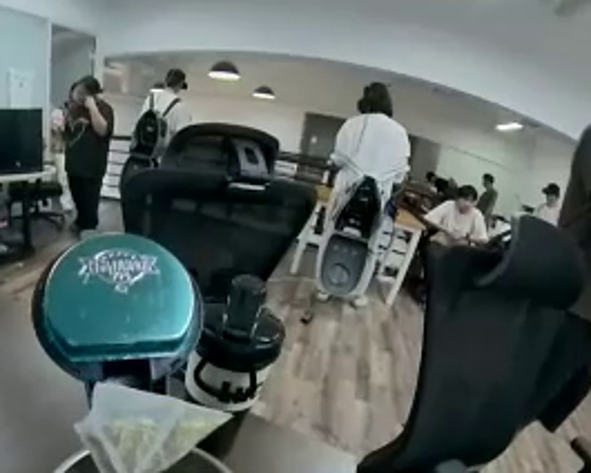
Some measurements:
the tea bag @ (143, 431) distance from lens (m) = 0.09
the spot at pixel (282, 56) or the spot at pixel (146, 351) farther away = spot at pixel (282, 56)
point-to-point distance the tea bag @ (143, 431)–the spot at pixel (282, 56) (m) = 4.57
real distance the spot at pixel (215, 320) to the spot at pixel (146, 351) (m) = 0.15
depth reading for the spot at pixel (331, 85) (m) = 4.70
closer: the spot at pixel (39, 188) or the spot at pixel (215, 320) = spot at pixel (215, 320)
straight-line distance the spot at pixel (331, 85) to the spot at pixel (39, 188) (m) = 3.80
